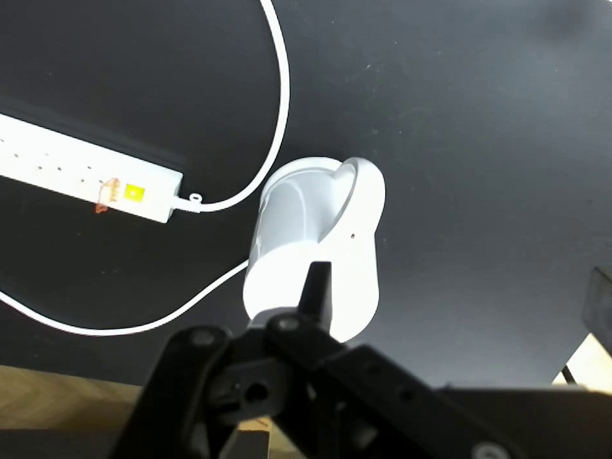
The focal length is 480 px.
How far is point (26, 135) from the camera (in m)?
0.500
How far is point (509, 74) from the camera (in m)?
0.515
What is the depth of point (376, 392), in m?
0.085
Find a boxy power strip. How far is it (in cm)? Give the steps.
Location: (6, 146)
Edges: (52, 190), (70, 136)
Size in pixels = √((70 − 52)² + (190 − 136)²) = 57 px
Actual size ≈ 6.0 cm
Distance from the camera = focal length × actual size ÷ size in pixels = 480 × 6.0 ÷ 57 = 50.5 cm
